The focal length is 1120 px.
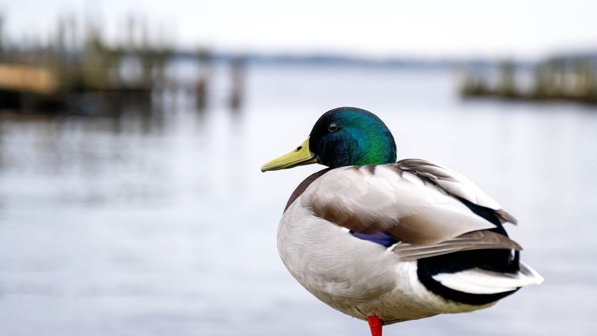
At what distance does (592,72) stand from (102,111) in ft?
105

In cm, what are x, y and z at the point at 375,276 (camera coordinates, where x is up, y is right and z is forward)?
(-26, 19, 269)

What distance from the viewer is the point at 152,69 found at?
49.9 meters

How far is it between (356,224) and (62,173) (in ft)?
59.5

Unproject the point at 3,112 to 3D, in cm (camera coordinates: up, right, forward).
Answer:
(213, -1131, 4323)

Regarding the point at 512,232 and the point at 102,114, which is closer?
the point at 512,232

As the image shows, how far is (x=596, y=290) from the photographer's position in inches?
388

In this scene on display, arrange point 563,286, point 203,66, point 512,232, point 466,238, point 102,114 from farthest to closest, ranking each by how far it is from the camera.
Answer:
point 203,66, point 102,114, point 512,232, point 563,286, point 466,238

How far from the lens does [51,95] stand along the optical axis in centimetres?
4358

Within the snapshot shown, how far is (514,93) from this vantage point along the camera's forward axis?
2812 inches

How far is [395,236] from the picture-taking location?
2663 mm

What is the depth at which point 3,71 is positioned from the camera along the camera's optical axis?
43.0 meters

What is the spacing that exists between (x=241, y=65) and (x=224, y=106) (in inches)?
279

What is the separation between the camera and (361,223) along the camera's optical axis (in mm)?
2740

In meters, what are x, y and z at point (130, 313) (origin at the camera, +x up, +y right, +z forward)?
(-1.14, -1.31, 8.77)

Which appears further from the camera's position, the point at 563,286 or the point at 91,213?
the point at 91,213

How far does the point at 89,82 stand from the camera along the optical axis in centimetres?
4566

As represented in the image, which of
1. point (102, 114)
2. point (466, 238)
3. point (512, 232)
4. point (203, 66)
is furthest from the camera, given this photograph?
point (203, 66)

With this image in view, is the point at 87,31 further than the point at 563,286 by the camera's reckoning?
Yes

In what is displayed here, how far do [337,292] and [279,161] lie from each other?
0.57 m

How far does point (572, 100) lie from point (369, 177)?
214 ft

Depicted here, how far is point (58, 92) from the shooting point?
4379cm

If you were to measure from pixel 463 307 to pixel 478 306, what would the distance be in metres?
0.04
